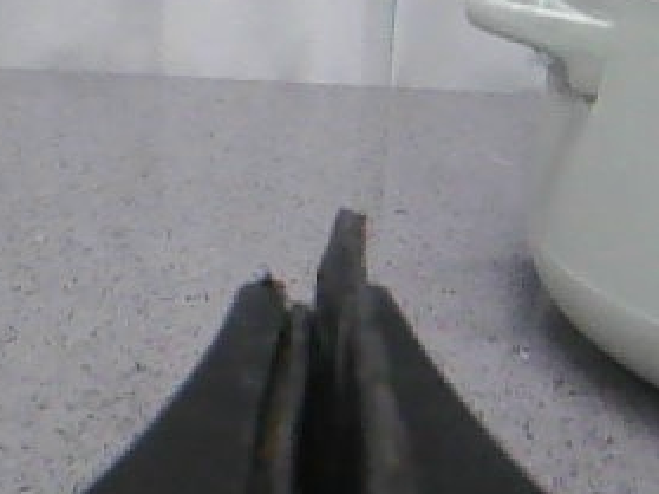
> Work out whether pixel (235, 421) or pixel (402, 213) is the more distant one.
Pixel (402, 213) is the more distant one.
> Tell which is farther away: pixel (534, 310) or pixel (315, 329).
I'd go with pixel (534, 310).
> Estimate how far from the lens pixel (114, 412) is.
35.8 centimetres, roughly.
